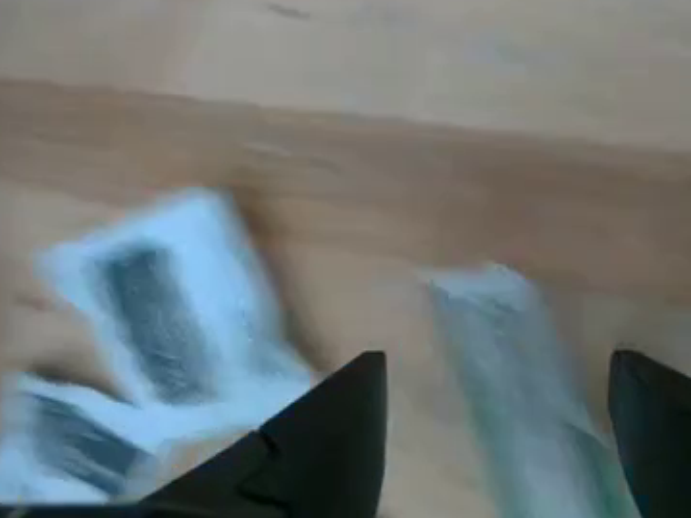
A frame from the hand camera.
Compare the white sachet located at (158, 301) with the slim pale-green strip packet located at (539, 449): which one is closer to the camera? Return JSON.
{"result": "slim pale-green strip packet"}
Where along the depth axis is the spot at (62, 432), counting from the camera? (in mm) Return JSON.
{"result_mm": 165}
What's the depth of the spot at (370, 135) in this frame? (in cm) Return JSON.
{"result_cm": 11.2}
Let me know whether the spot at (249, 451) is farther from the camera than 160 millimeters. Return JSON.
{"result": false}
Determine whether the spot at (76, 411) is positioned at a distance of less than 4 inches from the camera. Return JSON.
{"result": false}
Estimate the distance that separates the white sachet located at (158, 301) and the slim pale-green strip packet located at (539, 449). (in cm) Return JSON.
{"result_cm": 8.4}
